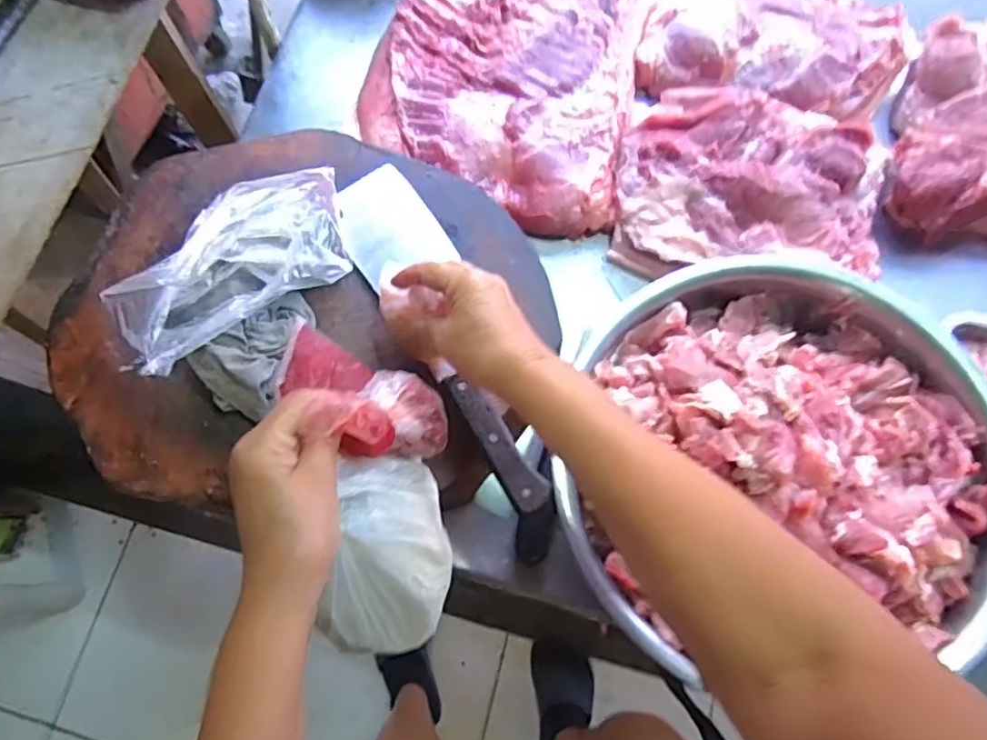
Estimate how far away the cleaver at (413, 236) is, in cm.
58.5
